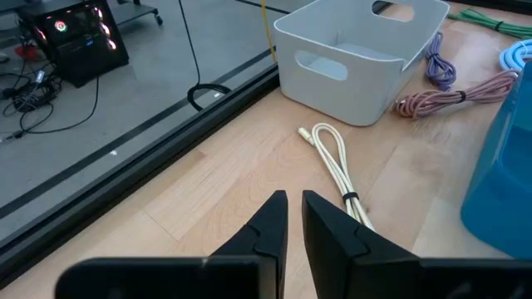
Input: fingertips to the blue bin @ column 497, row 202 under 8.6 centimeters?
1: No 2: Yes
Output: 1
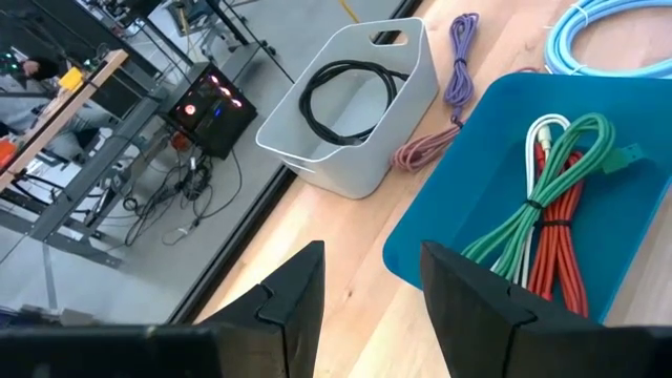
Input: fingertips to the blue bin @ column 473, row 193 under 9 centimeters?
1: Yes 2: No
Output: 2
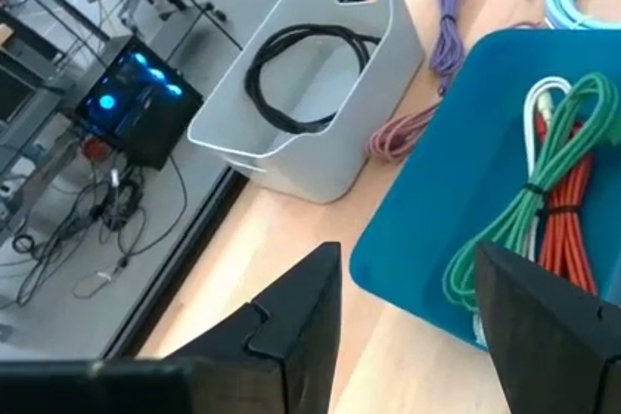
Input: fingertips to the blue bin @ column 463, row 176 under 10 centimeters?
1: Yes 2: No
Output: 2
